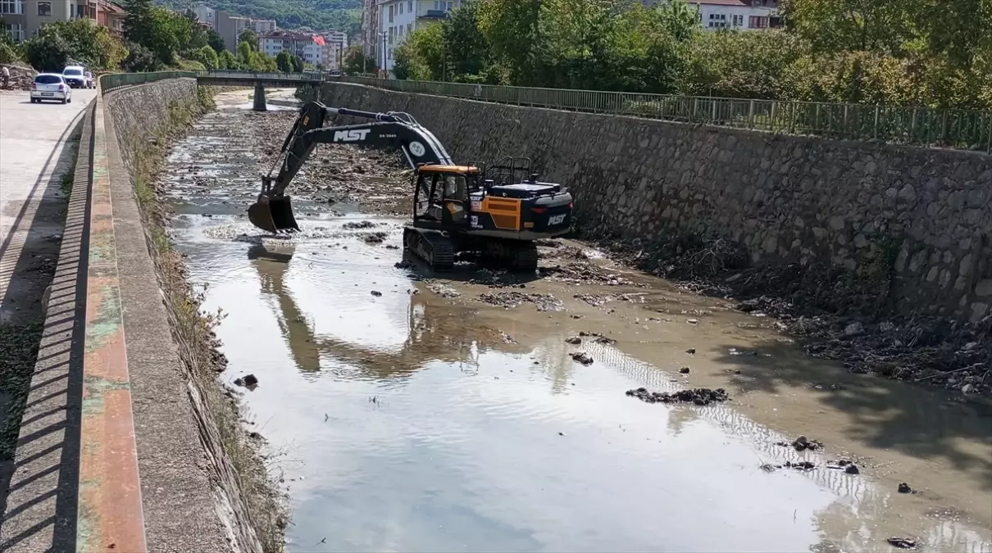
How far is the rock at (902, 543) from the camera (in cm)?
799.6
